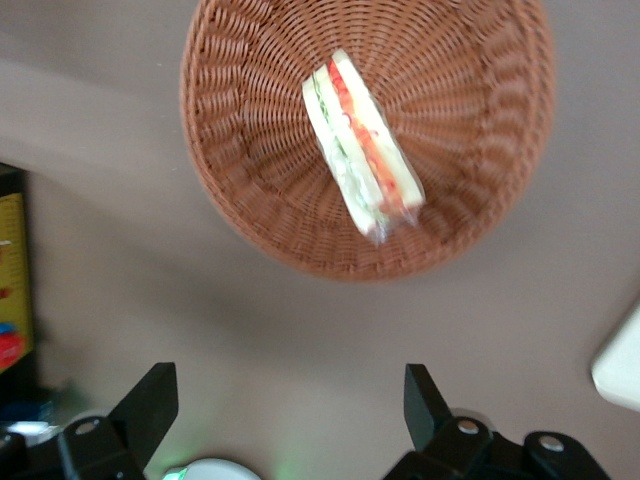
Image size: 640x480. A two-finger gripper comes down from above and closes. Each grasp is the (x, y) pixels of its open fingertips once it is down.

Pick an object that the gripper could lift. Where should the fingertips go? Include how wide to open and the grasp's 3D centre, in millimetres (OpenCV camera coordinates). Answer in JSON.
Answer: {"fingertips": [[333, 199], [418, 149]], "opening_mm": 71, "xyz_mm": [38, -51, 283]}

